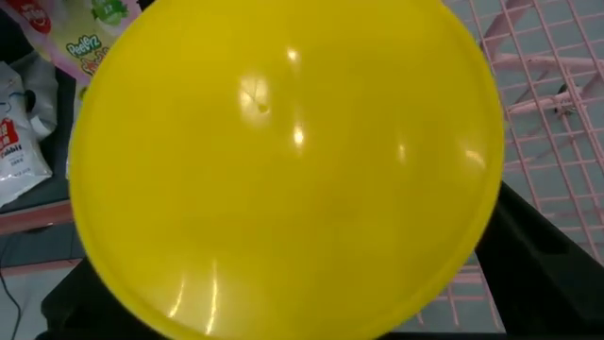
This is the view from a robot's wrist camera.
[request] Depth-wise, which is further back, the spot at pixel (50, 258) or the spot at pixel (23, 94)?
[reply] spot at pixel (50, 258)
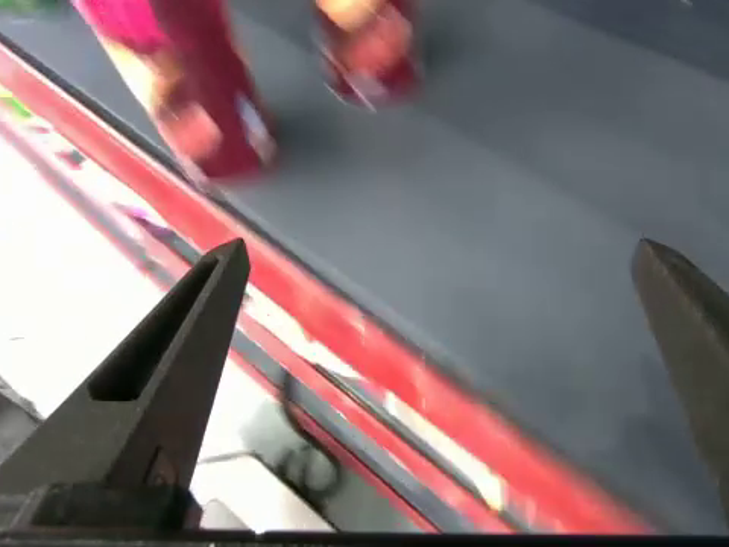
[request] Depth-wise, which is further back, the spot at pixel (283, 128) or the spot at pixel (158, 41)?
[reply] spot at pixel (283, 128)
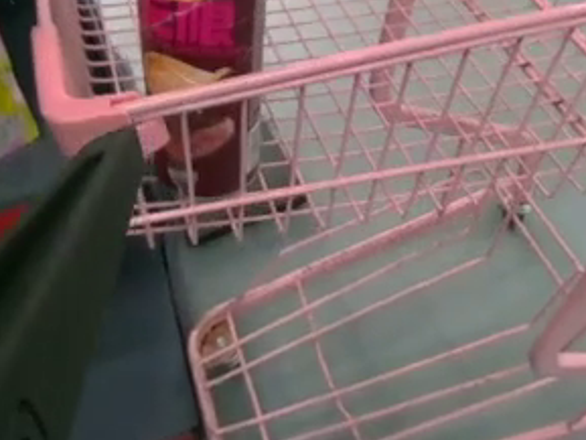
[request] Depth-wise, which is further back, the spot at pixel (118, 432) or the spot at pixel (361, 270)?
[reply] spot at pixel (361, 270)
